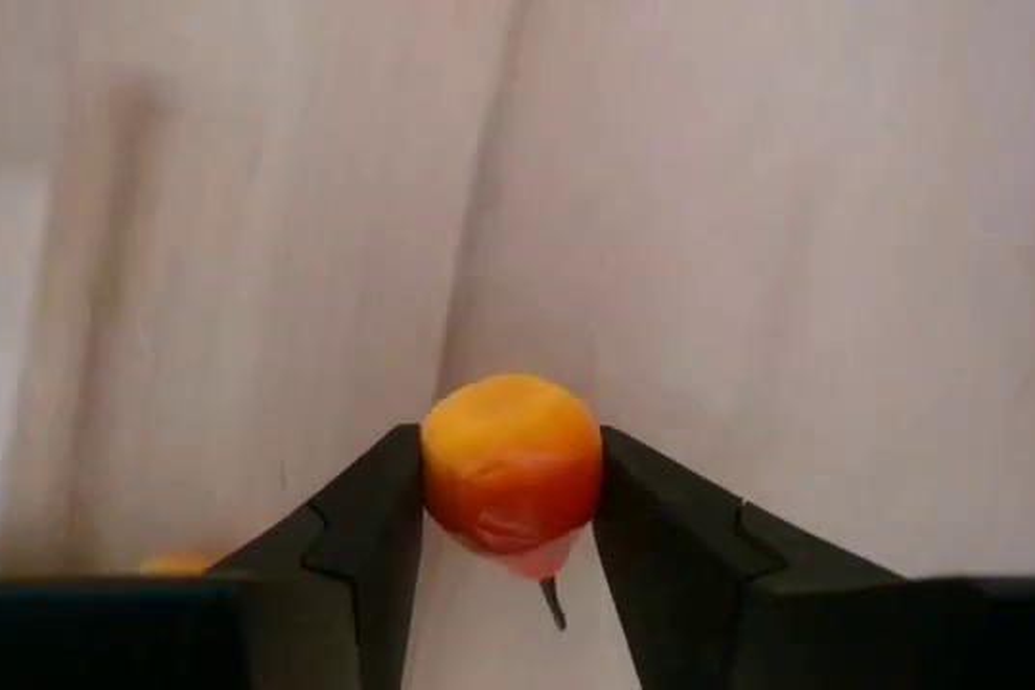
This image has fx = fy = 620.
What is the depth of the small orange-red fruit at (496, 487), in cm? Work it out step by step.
Physical size ≈ 2.5 cm
Edges: (424, 467), (592, 514)
Size in pixels = sqrt((592 - 424)^2 + (514 - 467)^2) = 174 px
Distance = focal length * physical size / size in pixels = 620 * 2.5 / 174 = 8.9 cm
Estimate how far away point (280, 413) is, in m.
0.133
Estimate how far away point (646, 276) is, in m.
0.132
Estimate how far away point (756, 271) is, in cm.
13.1
